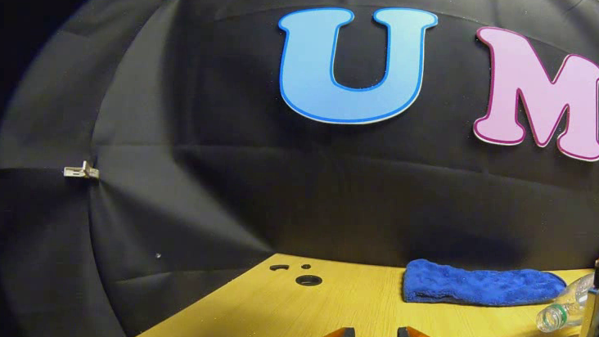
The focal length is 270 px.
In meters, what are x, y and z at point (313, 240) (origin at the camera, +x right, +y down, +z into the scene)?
(0.030, 0.192, 0.594)

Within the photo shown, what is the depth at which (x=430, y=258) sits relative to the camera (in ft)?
1.617

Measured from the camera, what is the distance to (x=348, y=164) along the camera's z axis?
1.708ft

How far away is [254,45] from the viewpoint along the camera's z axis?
1.782 ft

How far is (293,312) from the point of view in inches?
13.96

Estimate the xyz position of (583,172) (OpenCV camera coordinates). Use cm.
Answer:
(60.9, -2.9, 32.3)

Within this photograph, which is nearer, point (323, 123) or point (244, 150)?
point (323, 123)

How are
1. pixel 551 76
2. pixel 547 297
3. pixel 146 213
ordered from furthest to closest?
pixel 146 213 → pixel 551 76 → pixel 547 297

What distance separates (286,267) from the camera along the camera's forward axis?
558mm

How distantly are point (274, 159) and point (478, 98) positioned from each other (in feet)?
1.457

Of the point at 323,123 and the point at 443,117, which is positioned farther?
the point at 323,123

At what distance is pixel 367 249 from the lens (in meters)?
0.546

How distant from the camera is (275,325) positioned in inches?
12.38

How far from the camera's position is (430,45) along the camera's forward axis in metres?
0.432

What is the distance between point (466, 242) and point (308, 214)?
362 millimetres

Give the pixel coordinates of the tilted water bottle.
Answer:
(565, 310)

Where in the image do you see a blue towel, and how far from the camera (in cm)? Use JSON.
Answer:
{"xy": [481, 285], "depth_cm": 37.0}

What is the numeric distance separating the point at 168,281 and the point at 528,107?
978 mm

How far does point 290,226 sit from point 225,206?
0.173 m
